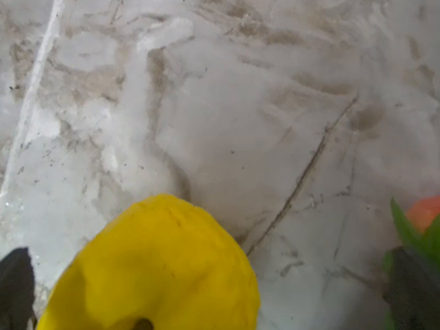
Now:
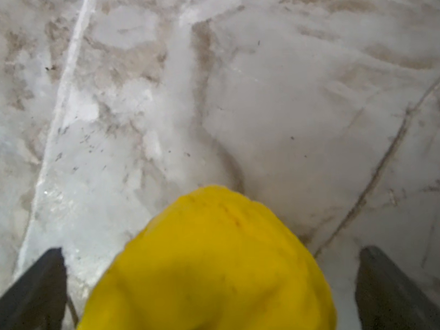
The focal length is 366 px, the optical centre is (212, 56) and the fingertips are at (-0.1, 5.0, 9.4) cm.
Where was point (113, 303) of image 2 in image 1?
[73, 292]
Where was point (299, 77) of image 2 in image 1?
[240, 100]
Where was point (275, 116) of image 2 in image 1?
[218, 133]
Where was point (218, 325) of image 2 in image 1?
[160, 305]
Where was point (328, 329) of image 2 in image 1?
[248, 302]
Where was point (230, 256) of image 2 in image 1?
[171, 249]
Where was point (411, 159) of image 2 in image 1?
[328, 170]
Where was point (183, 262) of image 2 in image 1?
[134, 256]
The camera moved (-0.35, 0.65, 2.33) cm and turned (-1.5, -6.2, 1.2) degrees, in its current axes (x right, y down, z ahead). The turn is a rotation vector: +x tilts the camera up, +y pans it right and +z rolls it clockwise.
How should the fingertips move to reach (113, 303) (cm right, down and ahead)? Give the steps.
Match in image 1: (73, 292)
Lens distortion: small
With the camera's turn undone = (73, 292) rotated by (1.5, 6.2, -1.2) degrees = (123, 273)
Parallax in y = 273 − 303 = -30 px
Pixels from centre = 273 − 56 = 217 px
Depth = (focal length × move down − pixels from centre × move ahead) / parallax = (366 × 0.65 − 217 × 2.33) / (-30) = (237.9 − 505.61) / (-30) = -267.71 / (-30) = 8.9 cm
Right of the camera ≈ -2.4 cm
Down from the camera ≈ 5.7 cm
From the fingertips = (right, down, depth) − fingertips = (-2.4, 5.7, 8.9) − (-0.1, 5.0, 9.4) = (-2.3, 0.7, -0.5) cm
Between the fingers? maybe
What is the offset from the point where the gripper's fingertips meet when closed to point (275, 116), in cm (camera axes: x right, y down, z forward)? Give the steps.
Match in image 1: (218, 133)
Lens distortion: small
With the camera's turn undone = (218, 133) rotated by (1.5, 6.2, -1.2) degrees = (259, 123)
Parallax in x = 259 − 275 = -16 px
Pixels from centre = 259 − 212 = 47 px
Depth = (focal length × move right − pixels from centre × move ahead) / parallax = (366 × (-0.35) − 47 × 2.33) / (-16) = (-128.1 − 109.51) / (-16) = -237.61 / (-16) = 14.9 cm
Right of the camera ≈ 2.5 cm
Down from the camera ≈ 2.3 cm
From the fingertips = (right, down, depth) − fingertips = (2.5, 2.3, 14.9) − (-0.1, 5.0, 9.4) = (2.6, -2.7, 5.5) cm
Between the fingers? no
